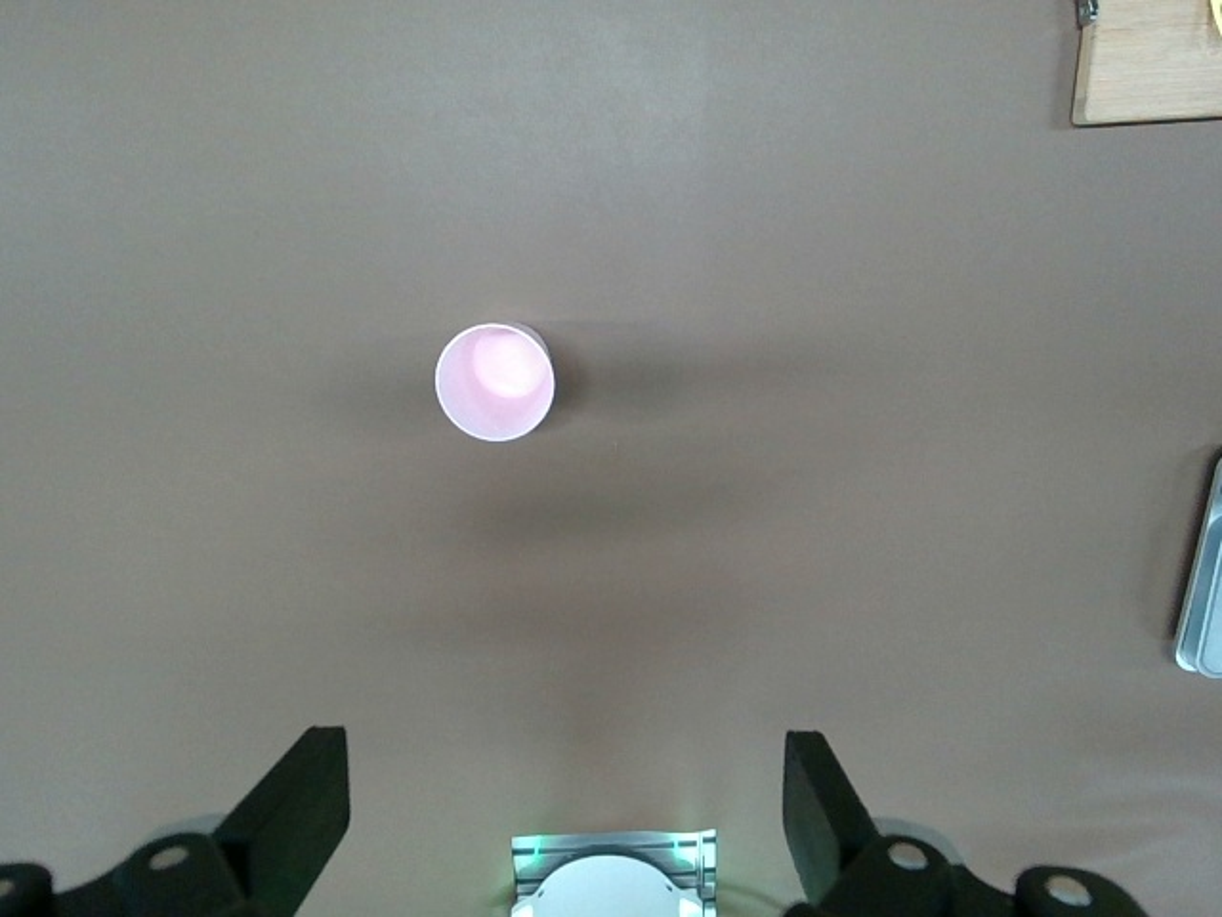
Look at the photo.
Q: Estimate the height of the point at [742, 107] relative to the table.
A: About 0.0 cm.
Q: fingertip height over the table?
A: About 41.1 cm.
